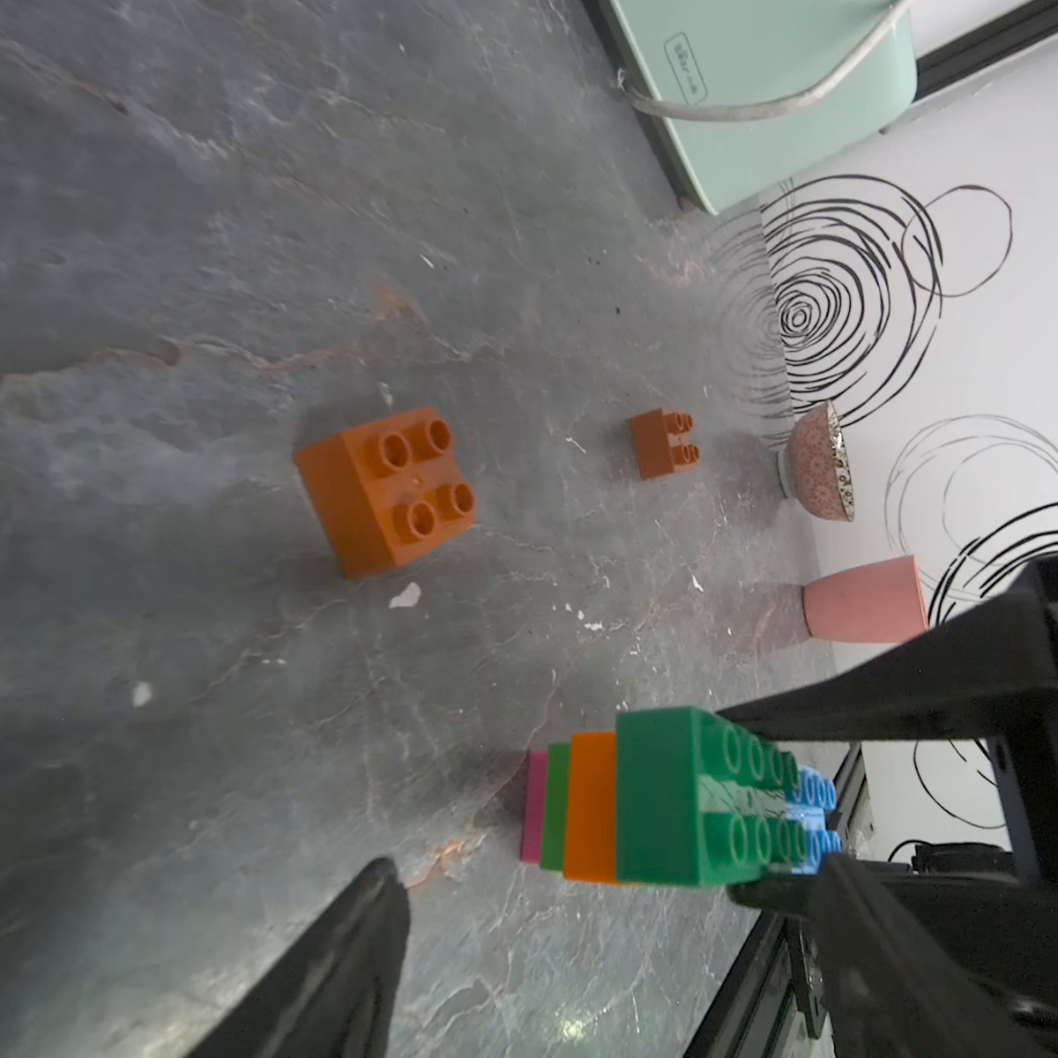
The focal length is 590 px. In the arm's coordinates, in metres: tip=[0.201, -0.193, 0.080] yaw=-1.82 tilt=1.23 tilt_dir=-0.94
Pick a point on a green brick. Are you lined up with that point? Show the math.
Green brick: at (709, 780)
Where the gripper would land if lowered vertically: (312, 842)
Offset right in the image ≈ 0.031 m
Offset up in the image ≈ 0.011 m
Image right, in the arm's axes = (cos(yaw), sin(yaw)) = (cos(-1.82), sin(-1.82)) = (-0.247, -0.969)
Image up, in the arm's axes = (-sin(yaw), cos(yaw)) = (0.969, -0.247)
Move = offset right × image right + offset up × image up = 0.031 × (-0.247, -0.969) + 0.011 × (0.969, -0.247) = (0.003, -0.033) m
New position = tip + move = (0.201, -0.193) + (0.003, -0.033) = (0.204, -0.226) m
Distance to move = √(0.003² + (-0.033)²) = 0.033 m
Lined up (within 0.02 m)? 0.033 ≥ 0.02, so no
